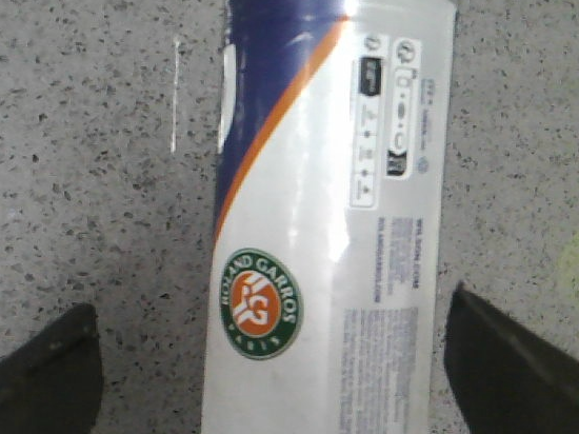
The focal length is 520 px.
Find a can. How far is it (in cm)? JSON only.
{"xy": [336, 96], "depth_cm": 11.8}
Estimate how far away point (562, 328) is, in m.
0.273
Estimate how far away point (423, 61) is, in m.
0.126
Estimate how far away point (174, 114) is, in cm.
18.5
